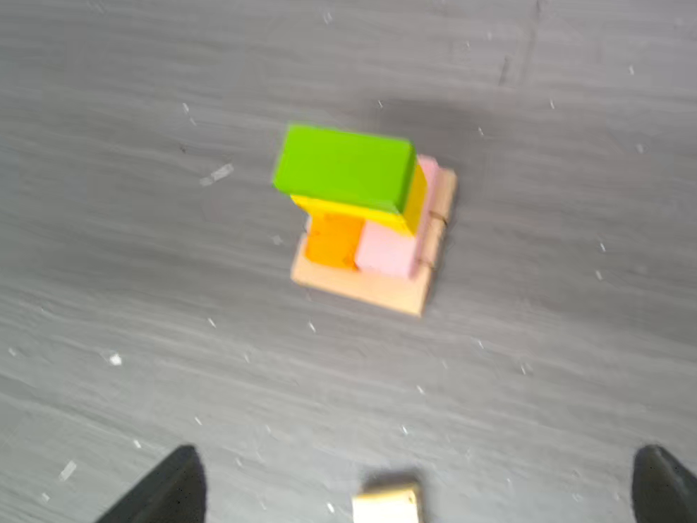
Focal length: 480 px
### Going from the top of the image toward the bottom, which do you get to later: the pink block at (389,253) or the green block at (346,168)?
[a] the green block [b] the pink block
b

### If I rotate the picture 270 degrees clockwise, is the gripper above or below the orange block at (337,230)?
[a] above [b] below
a

